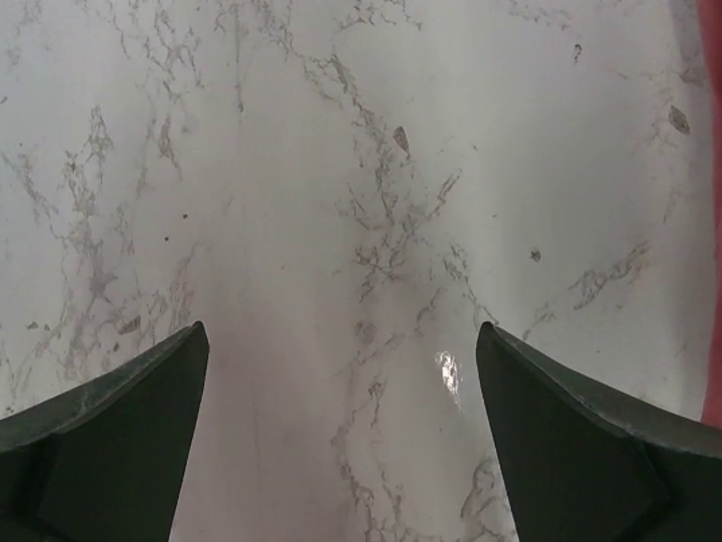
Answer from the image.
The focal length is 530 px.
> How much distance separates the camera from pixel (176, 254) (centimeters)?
36.0 centimeters
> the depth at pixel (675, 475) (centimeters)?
6.2 centimeters
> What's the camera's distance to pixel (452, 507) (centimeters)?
25.5 centimeters
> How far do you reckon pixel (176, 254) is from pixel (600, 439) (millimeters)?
327 millimeters
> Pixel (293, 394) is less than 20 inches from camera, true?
Yes
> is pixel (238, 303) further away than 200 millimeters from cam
Yes
